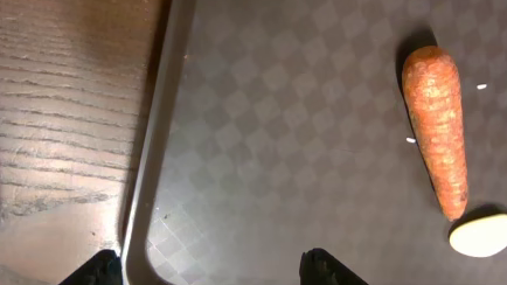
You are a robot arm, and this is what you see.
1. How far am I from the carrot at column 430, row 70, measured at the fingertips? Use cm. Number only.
16.1
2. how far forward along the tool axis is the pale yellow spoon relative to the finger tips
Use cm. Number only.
13.8
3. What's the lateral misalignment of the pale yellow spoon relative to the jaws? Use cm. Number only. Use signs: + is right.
19.6
